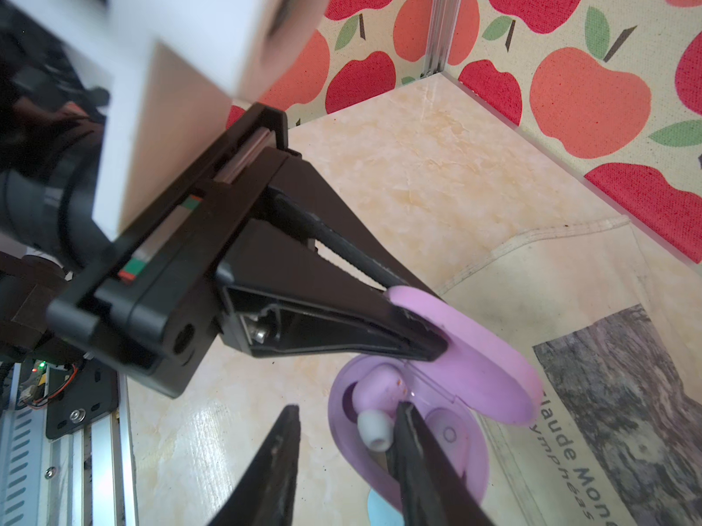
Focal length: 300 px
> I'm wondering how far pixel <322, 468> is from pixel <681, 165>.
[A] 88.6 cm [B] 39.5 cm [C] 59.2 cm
[C] 59.2 cm
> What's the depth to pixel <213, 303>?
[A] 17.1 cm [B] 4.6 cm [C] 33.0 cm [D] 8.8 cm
[D] 8.8 cm
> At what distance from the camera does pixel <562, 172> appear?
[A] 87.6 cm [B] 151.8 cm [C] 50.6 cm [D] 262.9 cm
[C] 50.6 cm
